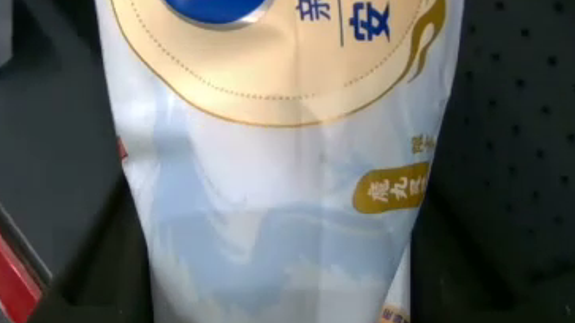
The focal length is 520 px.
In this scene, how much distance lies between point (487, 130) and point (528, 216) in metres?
0.074

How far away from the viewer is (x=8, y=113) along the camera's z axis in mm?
348

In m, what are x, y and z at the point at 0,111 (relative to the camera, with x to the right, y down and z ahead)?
(-0.203, -0.035, 0.347)

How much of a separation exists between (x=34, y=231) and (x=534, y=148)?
13.97 inches

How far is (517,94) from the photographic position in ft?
1.287

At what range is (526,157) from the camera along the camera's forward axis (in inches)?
16.03

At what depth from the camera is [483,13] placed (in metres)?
0.381

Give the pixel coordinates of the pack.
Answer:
(277, 201)

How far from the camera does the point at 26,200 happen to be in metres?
0.325

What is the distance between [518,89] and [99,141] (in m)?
0.304

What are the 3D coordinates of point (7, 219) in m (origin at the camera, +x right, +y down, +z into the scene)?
(-0.181, 0.037, 0.316)

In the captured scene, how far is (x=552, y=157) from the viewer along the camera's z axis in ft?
1.298

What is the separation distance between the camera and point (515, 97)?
1.293 ft

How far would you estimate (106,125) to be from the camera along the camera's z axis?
0.379 meters

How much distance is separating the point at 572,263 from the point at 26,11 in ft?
1.519
